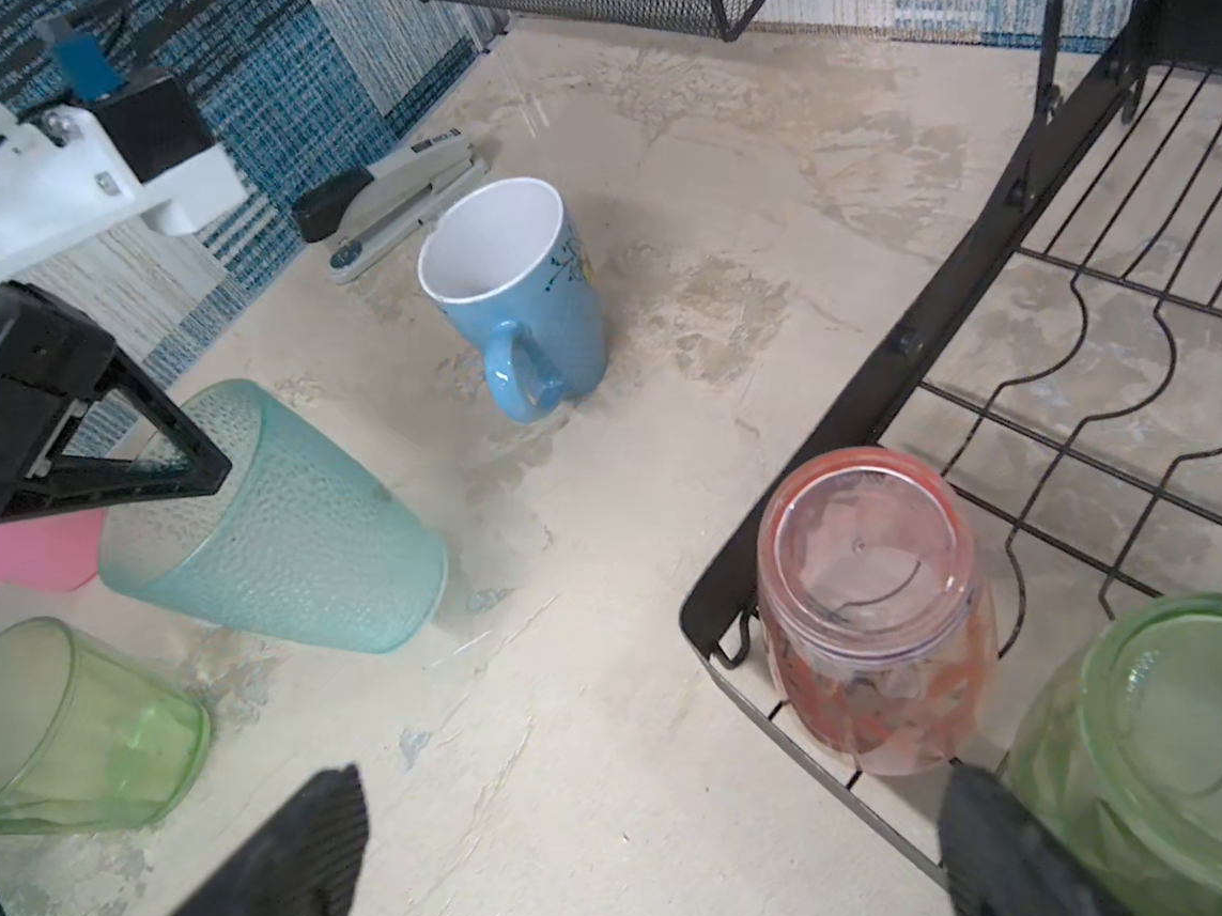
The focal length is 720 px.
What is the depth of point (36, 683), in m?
0.340
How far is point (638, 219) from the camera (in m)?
0.512
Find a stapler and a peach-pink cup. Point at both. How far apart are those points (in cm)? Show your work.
Stapler: at (389, 203), depth ≈ 57.0 cm
Peach-pink cup: at (866, 599), depth ≈ 21.1 cm
Gap across the image ≈ 33.7 cm
Depth gap = 57.0 - 21.1 = 35.9 cm
Straight-line distance = √(gap across the image² + depth gap²) = √(33.7² + 35.9²) = 49.2 cm
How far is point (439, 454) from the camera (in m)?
0.448
